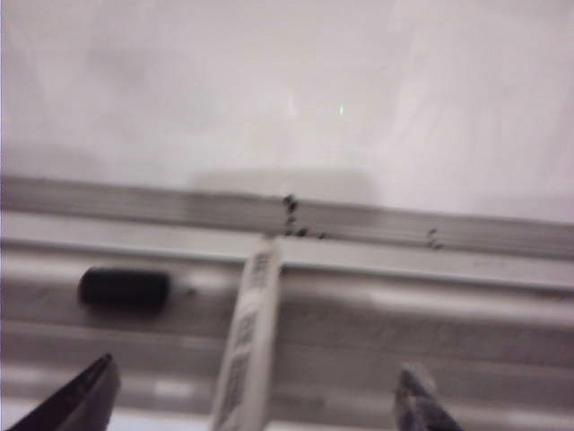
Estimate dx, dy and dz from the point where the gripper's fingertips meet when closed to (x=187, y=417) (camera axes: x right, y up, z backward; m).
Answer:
(-0.026, -0.030, -0.040)

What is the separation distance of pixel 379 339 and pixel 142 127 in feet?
0.418

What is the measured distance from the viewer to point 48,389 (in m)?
0.138

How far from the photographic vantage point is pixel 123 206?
180 millimetres

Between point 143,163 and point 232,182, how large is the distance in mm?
38

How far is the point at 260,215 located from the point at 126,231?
62 mm

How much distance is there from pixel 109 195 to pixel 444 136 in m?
0.142

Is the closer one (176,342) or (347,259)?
(176,342)

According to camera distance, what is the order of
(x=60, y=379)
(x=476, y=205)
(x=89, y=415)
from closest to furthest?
1. (x=89, y=415)
2. (x=60, y=379)
3. (x=476, y=205)

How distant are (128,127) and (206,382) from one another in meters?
0.101

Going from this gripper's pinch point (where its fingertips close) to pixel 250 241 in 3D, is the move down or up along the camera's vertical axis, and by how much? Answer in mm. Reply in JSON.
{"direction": "up", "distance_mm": 25}

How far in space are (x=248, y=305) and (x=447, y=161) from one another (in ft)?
0.318

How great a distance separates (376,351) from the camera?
0.525ft

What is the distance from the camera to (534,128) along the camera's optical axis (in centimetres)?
15.6

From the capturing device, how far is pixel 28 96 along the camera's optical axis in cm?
15.7

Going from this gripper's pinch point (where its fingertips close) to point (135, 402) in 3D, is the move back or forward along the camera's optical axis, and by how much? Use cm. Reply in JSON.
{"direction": "forward", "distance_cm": 4.1}

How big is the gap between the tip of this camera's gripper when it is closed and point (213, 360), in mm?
60

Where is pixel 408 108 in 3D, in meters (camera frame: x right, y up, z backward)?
(0.044, 0.040, -0.153)

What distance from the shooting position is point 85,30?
0.143m

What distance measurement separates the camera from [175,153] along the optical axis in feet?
0.552

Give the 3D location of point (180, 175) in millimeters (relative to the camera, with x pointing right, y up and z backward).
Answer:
(-47, 16, -174)

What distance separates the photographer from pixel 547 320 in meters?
0.181

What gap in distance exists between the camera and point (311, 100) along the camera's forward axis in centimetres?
15.3

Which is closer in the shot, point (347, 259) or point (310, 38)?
point (310, 38)

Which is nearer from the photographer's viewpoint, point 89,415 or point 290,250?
point 89,415

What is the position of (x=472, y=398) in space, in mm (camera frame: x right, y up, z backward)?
(64, -65, -146)

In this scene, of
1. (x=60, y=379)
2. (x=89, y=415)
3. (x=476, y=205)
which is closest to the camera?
(x=89, y=415)
